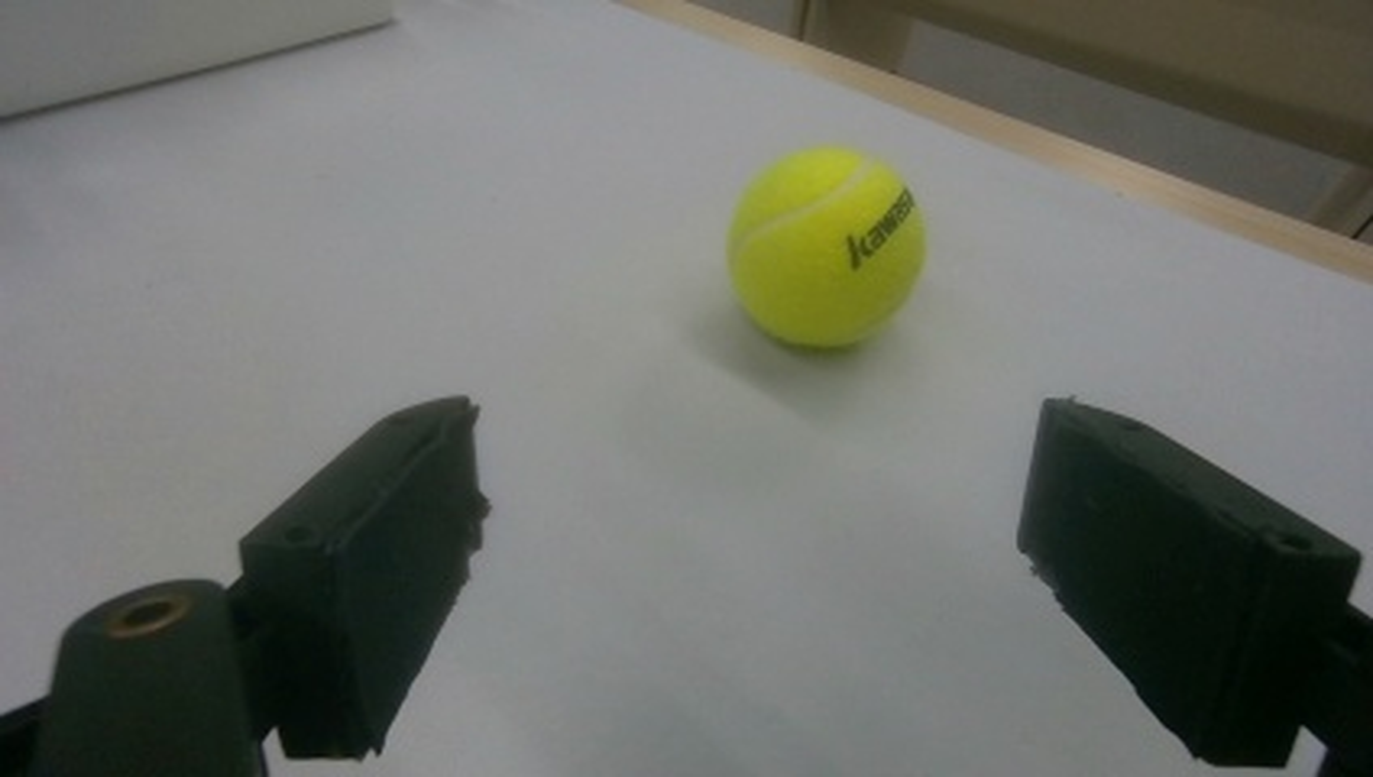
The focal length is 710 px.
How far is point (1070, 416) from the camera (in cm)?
8.7
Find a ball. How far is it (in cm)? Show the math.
Pixel: (827, 247)
Endpoints: (825, 147), (825, 351)
Apparent size = 351 - 147 = 204 px
Real size: about 6.6 cm
Depth = focal length * real size / apparent size = 710 * 6.6 / 204 = 23.0 cm
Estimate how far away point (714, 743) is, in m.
0.165
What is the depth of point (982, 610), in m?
0.194
